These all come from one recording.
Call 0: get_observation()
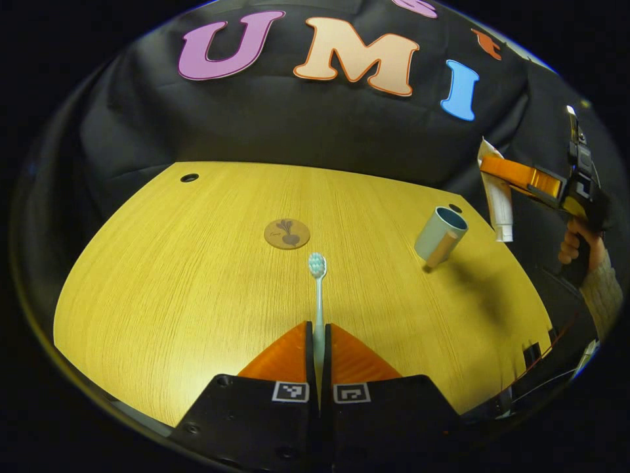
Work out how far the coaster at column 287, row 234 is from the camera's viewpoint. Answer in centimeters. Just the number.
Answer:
37.5
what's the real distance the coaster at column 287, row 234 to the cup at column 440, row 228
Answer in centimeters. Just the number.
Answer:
27.2
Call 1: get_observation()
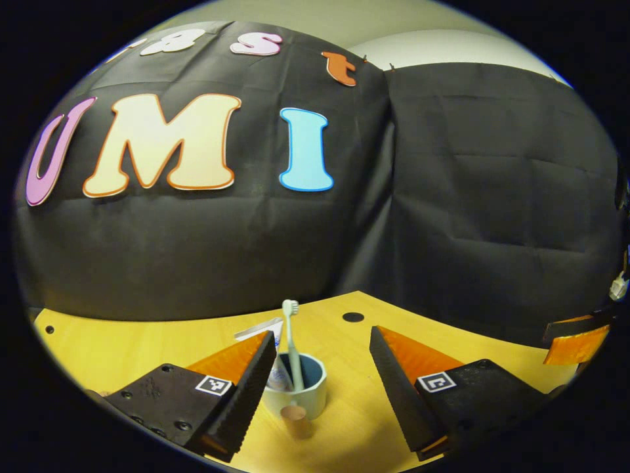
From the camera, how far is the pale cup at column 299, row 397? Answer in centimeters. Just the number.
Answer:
14.0
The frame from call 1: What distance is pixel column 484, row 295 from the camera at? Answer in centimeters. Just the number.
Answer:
52.2
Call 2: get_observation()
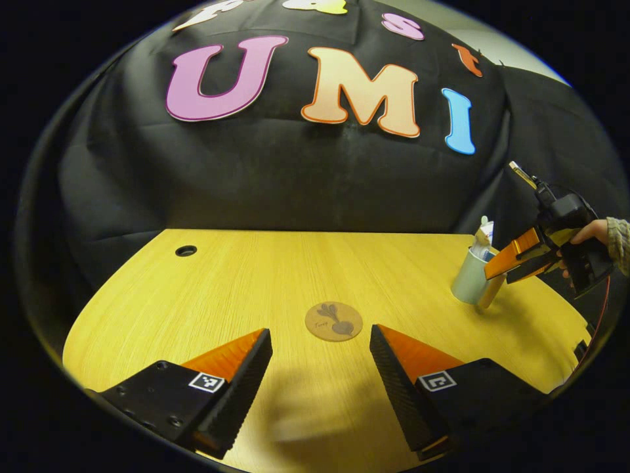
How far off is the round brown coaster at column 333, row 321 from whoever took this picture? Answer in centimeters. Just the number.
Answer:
27.5
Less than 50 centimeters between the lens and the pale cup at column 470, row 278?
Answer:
yep
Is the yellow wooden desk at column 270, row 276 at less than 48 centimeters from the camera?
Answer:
yep
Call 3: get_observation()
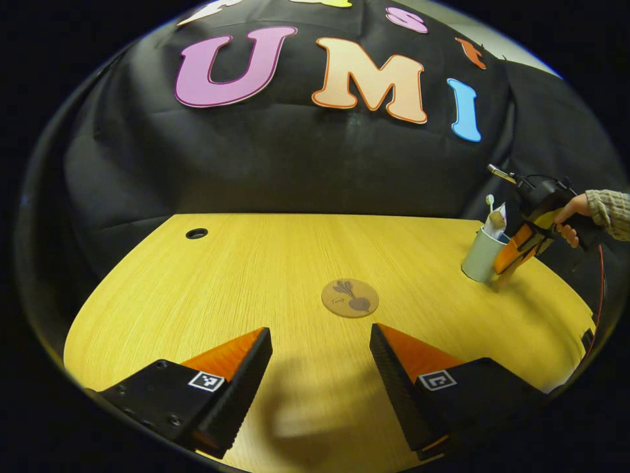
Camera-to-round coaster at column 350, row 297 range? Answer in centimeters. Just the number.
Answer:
28.4
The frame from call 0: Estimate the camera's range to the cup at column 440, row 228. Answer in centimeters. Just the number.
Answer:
31.1
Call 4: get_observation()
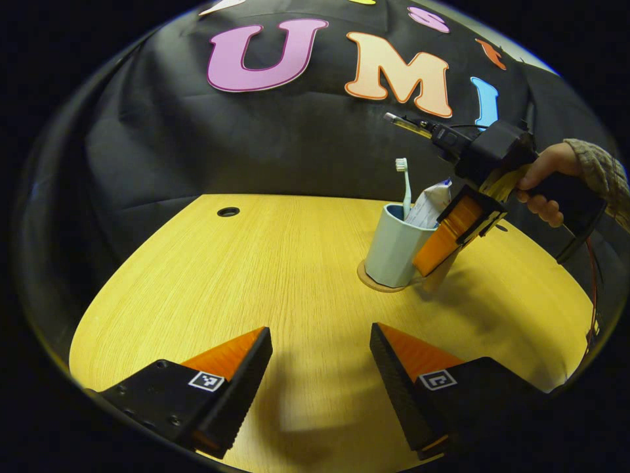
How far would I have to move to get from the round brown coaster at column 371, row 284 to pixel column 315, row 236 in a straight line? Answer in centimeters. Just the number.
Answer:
15.4
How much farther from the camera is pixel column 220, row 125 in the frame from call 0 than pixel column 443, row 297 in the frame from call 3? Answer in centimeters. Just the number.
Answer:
20.4
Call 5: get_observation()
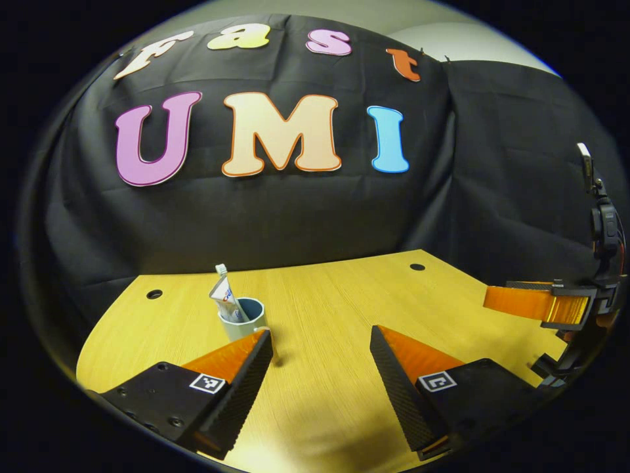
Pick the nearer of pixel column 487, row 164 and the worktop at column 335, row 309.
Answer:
worktop at column 335, row 309
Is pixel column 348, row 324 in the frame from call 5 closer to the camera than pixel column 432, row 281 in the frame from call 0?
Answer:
nope
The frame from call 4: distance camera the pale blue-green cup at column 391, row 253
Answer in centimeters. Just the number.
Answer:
24.7
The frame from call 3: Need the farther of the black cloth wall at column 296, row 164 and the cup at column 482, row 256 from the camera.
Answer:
black cloth wall
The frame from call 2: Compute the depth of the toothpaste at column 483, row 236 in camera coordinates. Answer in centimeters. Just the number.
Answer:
29.3
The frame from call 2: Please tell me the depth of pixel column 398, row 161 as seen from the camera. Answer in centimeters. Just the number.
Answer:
52.2
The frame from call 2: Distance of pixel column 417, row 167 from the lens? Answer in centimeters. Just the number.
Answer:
53.8
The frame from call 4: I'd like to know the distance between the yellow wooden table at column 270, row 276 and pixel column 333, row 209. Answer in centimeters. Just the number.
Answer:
28.0
